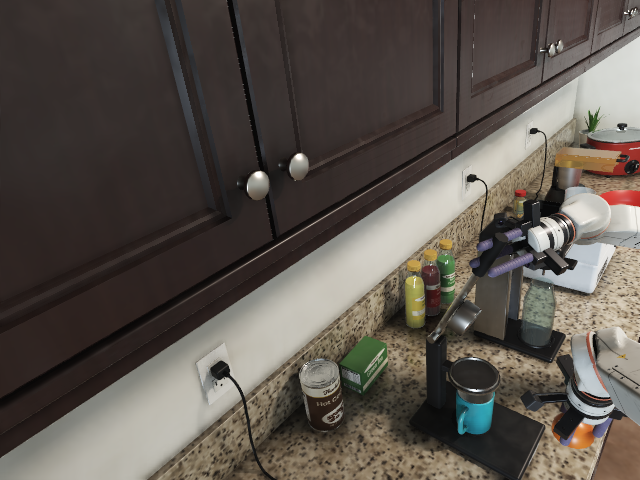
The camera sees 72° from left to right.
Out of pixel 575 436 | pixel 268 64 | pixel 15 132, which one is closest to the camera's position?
pixel 15 132

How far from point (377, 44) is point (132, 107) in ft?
1.17

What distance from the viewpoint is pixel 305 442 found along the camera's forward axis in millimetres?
1059

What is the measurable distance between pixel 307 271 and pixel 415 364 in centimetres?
42.9

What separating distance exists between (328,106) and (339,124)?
0.104 ft

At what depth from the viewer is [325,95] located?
53.5 centimetres

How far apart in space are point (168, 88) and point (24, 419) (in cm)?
29.3

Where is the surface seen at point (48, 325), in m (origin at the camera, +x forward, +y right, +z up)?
(0.343, -0.211, -0.066)

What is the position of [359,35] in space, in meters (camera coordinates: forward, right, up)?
(0.557, 0.050, 0.258)

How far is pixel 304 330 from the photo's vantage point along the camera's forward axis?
113.8cm

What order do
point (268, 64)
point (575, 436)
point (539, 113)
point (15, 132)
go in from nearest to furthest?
point (15, 132) → point (268, 64) → point (575, 436) → point (539, 113)

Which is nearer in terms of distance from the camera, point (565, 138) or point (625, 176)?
point (625, 176)

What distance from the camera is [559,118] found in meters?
2.47

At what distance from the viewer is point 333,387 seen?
1.03 metres

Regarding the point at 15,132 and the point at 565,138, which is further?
the point at 565,138

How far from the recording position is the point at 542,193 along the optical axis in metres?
2.13

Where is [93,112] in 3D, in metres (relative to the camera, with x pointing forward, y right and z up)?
(0.343, -0.176, 0.099)

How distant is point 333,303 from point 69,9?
0.98m

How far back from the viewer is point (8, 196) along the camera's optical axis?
31.3 cm

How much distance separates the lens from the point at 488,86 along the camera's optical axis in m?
0.87

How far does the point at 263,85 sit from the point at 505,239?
21.13 inches

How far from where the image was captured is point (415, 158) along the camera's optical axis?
0.73 meters

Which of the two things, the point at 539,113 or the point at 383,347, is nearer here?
the point at 383,347
